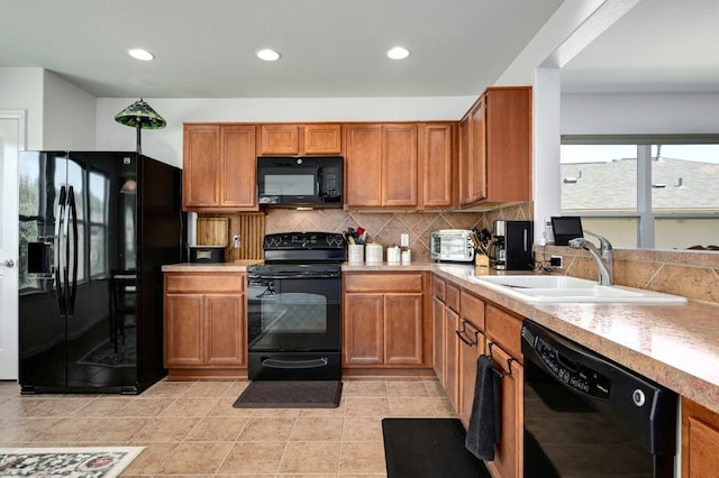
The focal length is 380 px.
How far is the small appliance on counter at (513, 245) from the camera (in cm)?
247.7
